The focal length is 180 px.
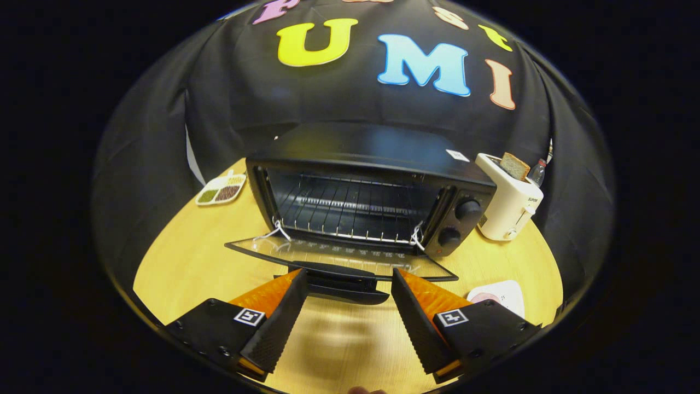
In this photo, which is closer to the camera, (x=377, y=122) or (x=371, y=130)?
(x=371, y=130)

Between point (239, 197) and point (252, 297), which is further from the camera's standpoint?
point (239, 197)

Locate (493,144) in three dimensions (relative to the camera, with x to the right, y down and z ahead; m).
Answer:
(0.605, -0.276, 0.553)

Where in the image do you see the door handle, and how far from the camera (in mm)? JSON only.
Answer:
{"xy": [341, 284], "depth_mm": 144}

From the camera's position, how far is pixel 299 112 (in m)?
0.557

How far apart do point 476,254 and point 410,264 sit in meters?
0.166

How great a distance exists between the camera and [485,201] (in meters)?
0.190

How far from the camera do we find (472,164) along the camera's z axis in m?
0.216

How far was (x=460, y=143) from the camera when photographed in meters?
0.579

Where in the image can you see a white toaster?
[508,205]

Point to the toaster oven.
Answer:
(372, 186)

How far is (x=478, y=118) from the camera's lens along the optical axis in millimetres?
497

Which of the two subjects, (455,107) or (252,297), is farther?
(455,107)

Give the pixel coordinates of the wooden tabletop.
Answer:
[185,262]

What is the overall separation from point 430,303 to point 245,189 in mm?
554

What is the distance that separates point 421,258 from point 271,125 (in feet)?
2.340

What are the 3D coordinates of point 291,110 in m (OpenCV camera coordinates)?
(-0.240, -0.383, 0.551)

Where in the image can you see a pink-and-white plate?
(500, 296)

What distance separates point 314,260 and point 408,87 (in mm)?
658

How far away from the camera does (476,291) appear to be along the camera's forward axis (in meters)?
0.214

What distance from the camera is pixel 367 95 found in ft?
1.678

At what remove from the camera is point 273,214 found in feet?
0.899
